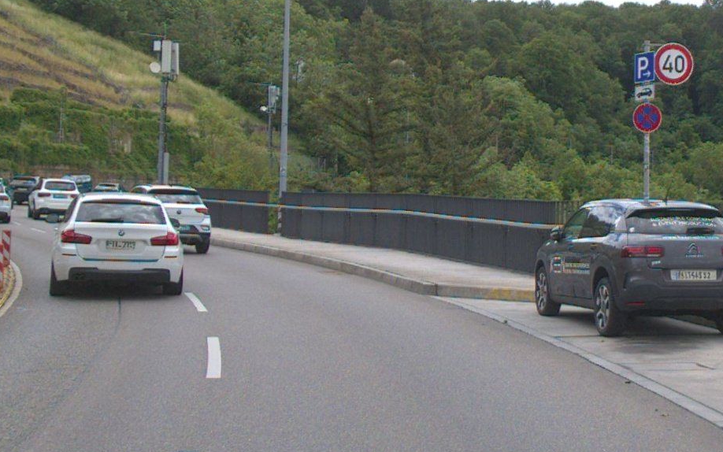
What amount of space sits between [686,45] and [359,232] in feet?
51.8

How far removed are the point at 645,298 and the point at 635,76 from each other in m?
5.74

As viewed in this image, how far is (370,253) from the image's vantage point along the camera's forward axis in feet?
94.8

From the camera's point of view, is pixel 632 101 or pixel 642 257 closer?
pixel 642 257

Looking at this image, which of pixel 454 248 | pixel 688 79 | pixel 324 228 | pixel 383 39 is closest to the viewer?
pixel 688 79

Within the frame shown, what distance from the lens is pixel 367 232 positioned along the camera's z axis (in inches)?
1287

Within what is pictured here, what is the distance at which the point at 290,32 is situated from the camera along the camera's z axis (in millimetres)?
39823

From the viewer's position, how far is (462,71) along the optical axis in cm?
4072

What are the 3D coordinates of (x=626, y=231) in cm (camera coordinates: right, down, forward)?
(294, 5, 1395)

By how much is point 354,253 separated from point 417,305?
1115 cm

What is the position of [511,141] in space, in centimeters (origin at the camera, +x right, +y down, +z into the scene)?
(569, -307, 4795)

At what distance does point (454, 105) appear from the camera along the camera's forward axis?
40.7 meters

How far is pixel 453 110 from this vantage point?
4068 centimetres

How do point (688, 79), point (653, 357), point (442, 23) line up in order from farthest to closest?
point (442, 23)
point (688, 79)
point (653, 357)

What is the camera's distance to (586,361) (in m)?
11.8

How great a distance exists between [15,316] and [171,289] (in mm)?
3062

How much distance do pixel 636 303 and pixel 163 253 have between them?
711cm

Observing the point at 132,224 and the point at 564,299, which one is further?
the point at 132,224

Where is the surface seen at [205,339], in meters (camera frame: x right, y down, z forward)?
(-1.62, 1.13, 13.63)

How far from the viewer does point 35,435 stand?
8399mm

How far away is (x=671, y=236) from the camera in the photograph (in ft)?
44.9

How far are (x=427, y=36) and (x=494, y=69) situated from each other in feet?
9.15

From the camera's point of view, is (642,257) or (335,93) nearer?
(642,257)
